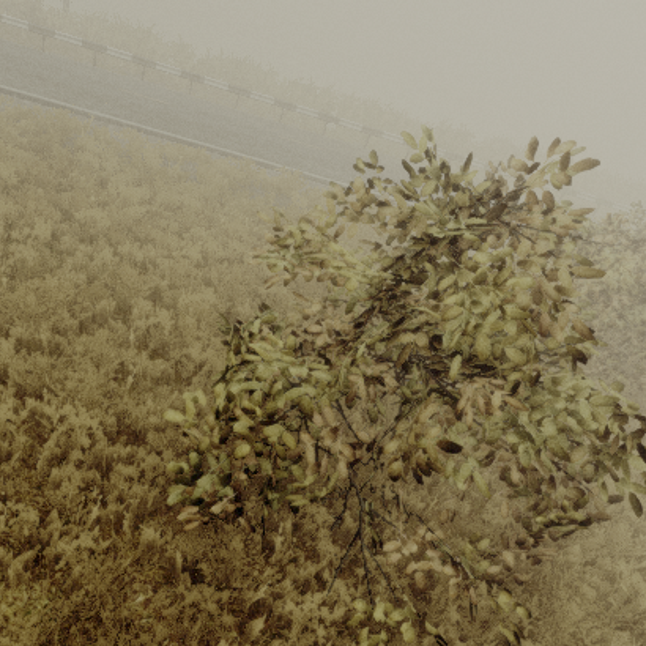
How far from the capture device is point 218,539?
423cm

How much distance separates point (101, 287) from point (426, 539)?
5125 millimetres

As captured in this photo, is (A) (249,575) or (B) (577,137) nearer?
(A) (249,575)

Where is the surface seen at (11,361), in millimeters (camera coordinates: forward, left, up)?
(5318, 3488, -429)

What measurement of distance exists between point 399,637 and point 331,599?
1.97 ft

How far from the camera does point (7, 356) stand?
5.26 metres

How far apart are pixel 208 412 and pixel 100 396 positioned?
121 centimetres

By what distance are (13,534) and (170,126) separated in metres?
14.0

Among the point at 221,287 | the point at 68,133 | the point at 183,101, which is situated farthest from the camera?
the point at 183,101

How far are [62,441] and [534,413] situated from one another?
414 centimetres

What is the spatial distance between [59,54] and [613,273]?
22567 millimetres

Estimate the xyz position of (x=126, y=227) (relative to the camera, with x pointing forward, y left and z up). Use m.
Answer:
(9.05, 3.67, 1.77)

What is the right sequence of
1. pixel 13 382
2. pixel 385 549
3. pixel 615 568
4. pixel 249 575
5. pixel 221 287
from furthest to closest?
pixel 221 287
pixel 615 568
pixel 13 382
pixel 385 549
pixel 249 575

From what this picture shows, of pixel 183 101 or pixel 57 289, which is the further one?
pixel 183 101

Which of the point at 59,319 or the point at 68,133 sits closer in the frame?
the point at 59,319

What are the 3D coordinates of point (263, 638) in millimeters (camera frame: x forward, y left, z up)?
(3841, 470, -2432)

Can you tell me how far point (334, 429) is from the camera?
4.01m

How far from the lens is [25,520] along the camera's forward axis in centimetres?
416

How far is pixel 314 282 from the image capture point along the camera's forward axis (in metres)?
8.66

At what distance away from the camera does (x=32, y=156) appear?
10.2 meters
